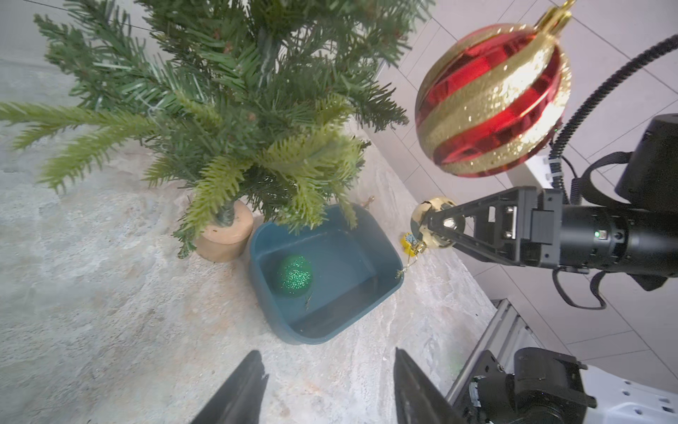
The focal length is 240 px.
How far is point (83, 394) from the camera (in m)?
0.210
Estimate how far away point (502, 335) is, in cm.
52.5
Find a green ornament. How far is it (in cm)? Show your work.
Position in the image: (295, 276)
Opposite edges: (278, 275), (312, 275)
Size in the image = 312 - 278 = 34 px
Physical size ~ 4.8 cm
Distance = focal length * physical size / size in the image = 240 * 4.8 / 34 = 33.9 cm
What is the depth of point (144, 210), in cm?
31.5
